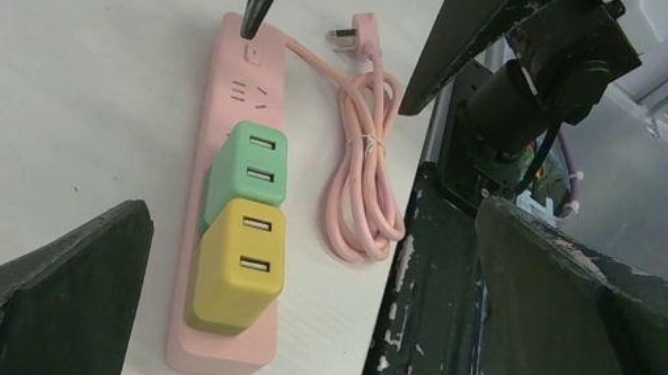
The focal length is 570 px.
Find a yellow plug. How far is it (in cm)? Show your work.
Pixel: (240, 252)
Opposite edges: (228, 333), (252, 201)
Size in the image = sqrt((252 - 228)^2 + (333 - 201)^2) = 134 px
Physical size ≈ 5.4 cm
Depth = focal length * physical size / size in the image = 570 * 5.4 / 134 = 23.0 cm
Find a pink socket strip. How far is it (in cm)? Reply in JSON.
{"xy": [244, 97], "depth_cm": 33.1}
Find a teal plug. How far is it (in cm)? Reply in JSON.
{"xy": [248, 171], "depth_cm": 24.0}
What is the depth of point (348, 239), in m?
0.334
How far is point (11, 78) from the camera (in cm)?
29.3
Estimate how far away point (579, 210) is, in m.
0.503
